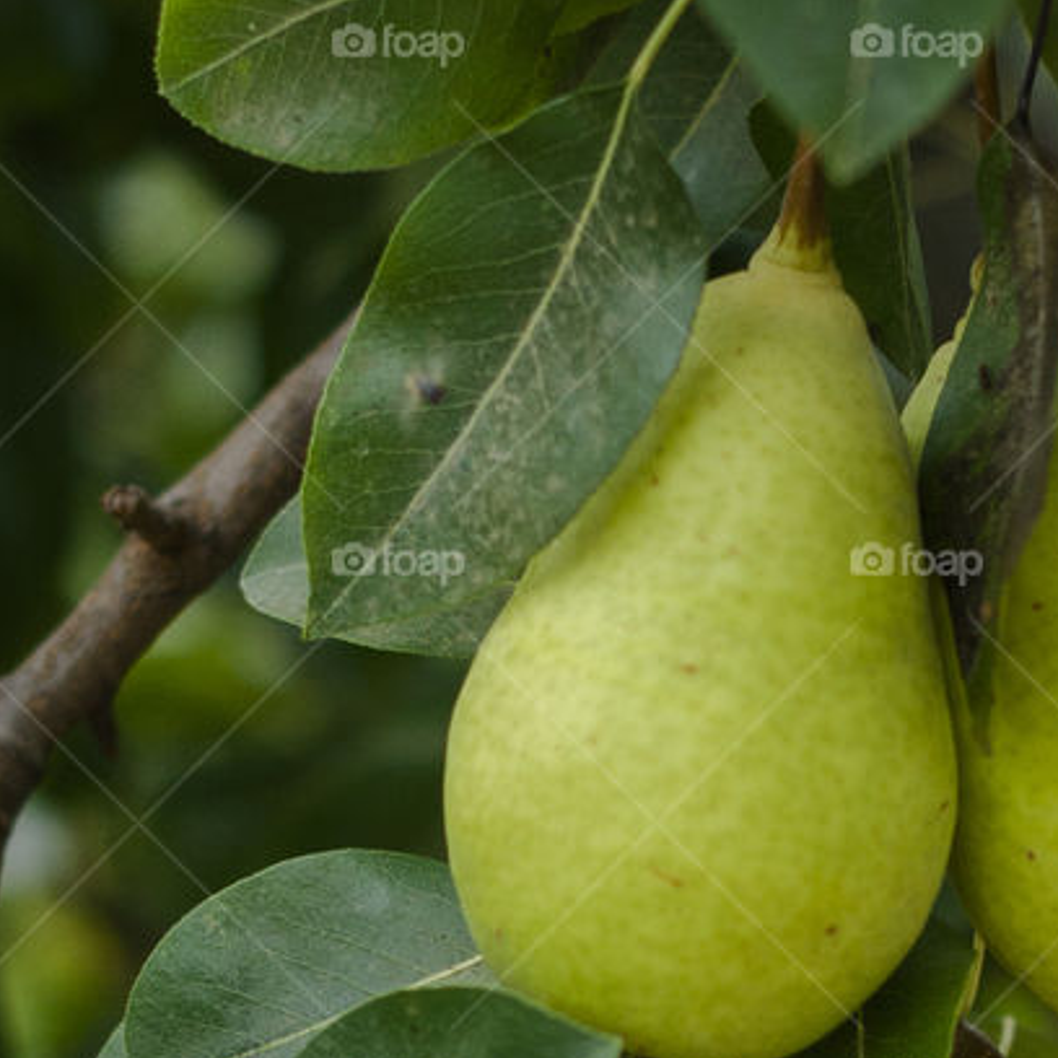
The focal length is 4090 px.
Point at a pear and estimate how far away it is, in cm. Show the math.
Position in the image: (719, 704)
Endpoints: (652, 1048), (805, 239)
Apparent size = √((805 - 652)² + (1048 - 239)²) = 823 px
Physical size ≈ 10.1 cm
Distance = focal length × physical size / apparent size = 4090 × 10.1 / 823 = 50.2 cm
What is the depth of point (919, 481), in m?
0.53
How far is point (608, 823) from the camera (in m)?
0.49
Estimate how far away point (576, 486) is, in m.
0.51
